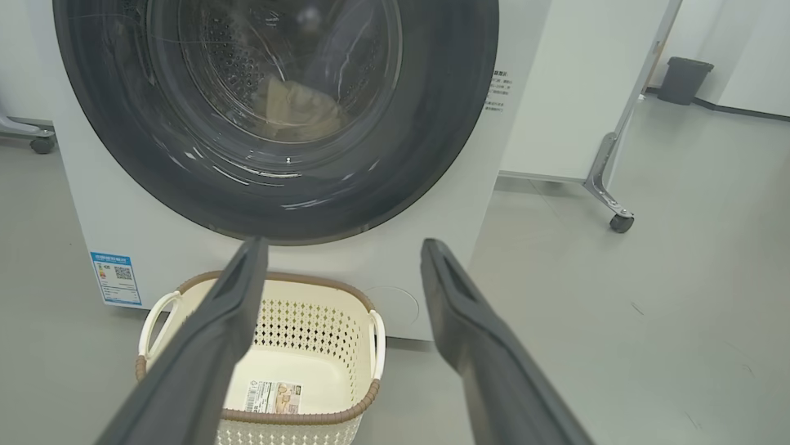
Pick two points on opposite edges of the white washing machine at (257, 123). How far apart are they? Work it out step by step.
Physical span ≈ 56.2 cm
Endpoints: (55, 123), (511, 123)
Apparent span = 511 - 55 = 456 px
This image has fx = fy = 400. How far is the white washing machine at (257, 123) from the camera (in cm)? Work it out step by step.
Depth = focal length * physical span / apparent span = 400 * 56.2 / 456 = 49.3 cm
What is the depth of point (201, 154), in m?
0.51
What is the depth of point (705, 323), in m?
0.80
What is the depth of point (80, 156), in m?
0.52
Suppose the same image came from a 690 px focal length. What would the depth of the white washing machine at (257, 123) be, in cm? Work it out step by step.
Depth = focal length * physical span / apparent span = 690 * 56.2 / 456 = 85.0 cm
